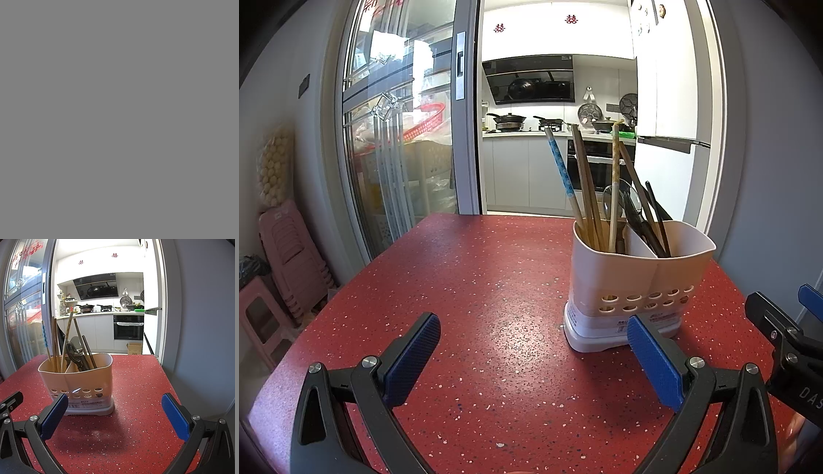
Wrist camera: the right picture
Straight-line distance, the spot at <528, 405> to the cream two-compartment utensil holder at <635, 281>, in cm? 15.5 cm
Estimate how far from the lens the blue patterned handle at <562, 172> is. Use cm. 22.0 cm
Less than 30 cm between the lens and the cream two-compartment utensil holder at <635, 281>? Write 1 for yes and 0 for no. 1
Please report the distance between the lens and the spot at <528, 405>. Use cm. 18.0 cm
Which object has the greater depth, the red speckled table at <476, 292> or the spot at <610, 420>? the red speckled table at <476, 292>
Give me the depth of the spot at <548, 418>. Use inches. 6.6 in
